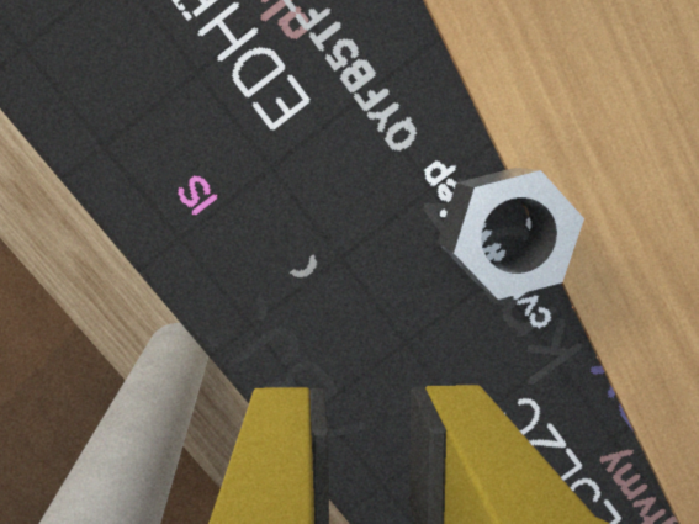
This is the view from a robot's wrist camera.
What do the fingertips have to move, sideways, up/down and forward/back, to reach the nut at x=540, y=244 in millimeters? right by 45 / up by 25 / forward by 46
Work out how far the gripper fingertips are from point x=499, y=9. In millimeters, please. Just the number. 100
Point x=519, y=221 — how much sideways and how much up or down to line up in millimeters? right by 43 / up by 29
